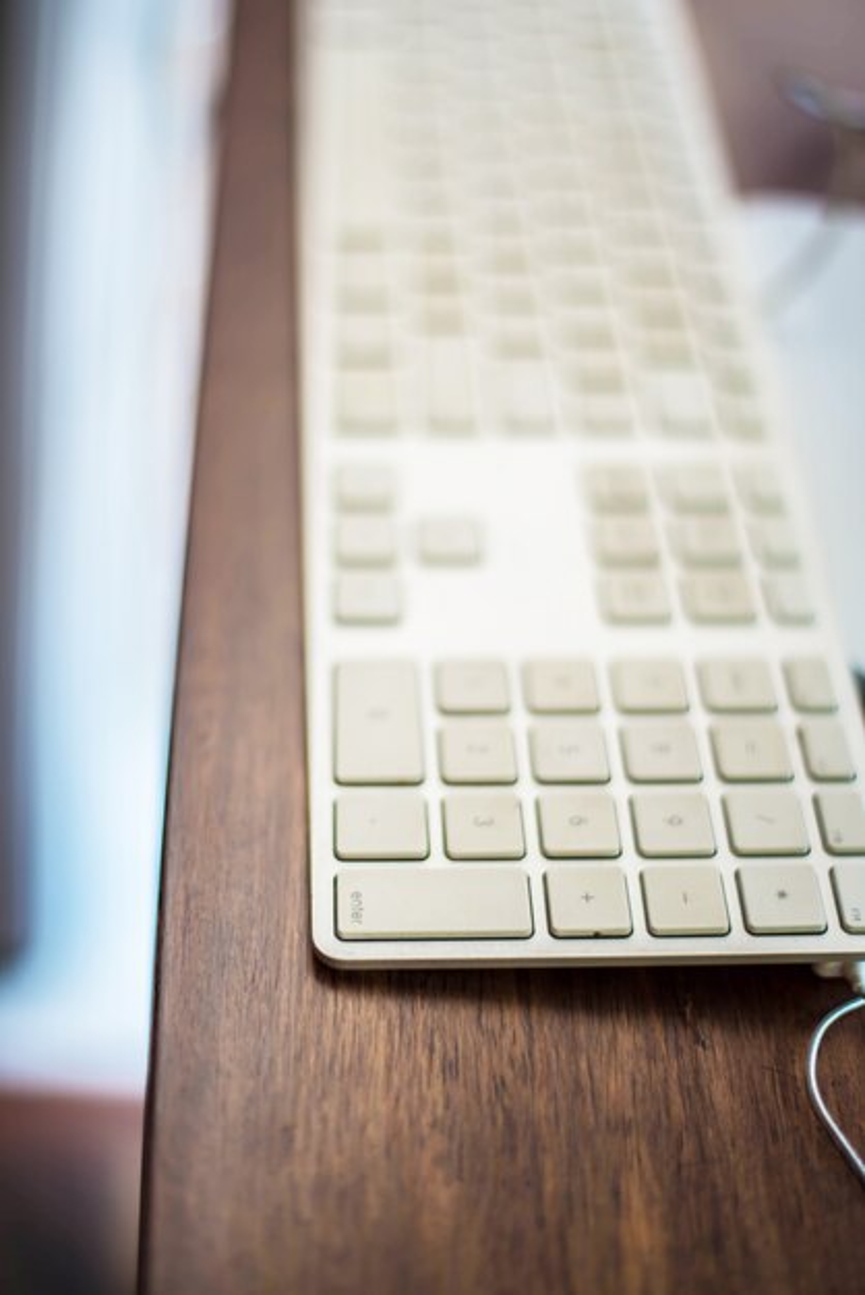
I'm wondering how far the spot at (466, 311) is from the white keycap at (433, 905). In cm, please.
16.9 centimetres.
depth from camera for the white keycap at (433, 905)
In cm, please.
31.1 centimetres.
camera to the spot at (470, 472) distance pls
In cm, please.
38.2 centimetres.
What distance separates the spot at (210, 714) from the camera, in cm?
34.1 centimetres.
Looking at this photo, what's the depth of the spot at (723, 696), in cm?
34.4 centimetres.
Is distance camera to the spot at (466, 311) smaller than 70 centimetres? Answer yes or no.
Yes.
